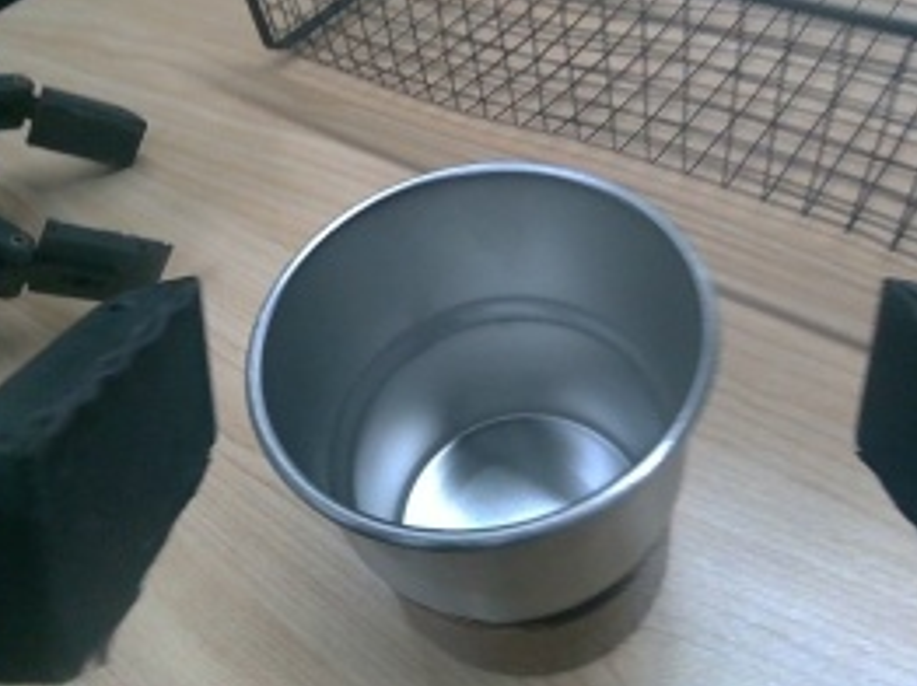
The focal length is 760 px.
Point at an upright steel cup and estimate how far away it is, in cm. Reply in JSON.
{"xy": [481, 390], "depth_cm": 19.3}
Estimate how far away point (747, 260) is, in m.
0.231
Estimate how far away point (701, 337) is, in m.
0.120
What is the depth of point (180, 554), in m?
0.195
